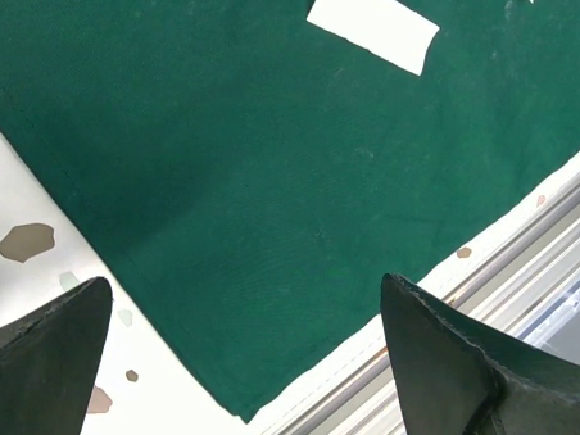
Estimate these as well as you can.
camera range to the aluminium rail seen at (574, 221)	36 cm
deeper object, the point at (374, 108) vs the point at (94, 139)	the point at (374, 108)
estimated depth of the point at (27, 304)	18 cm
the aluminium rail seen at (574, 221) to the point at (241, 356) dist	27 cm
